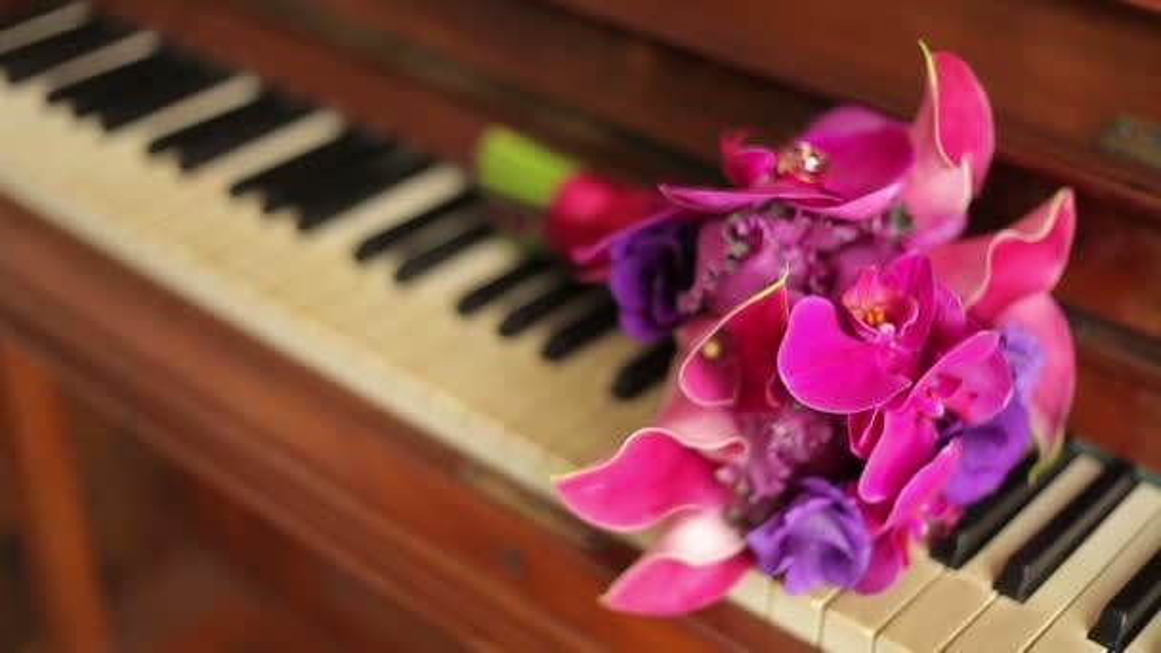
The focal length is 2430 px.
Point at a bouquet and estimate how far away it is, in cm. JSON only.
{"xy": [820, 346], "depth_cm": 85.1}
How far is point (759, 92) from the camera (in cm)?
106.6
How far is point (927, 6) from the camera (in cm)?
98.6
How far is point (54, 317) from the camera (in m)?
1.205
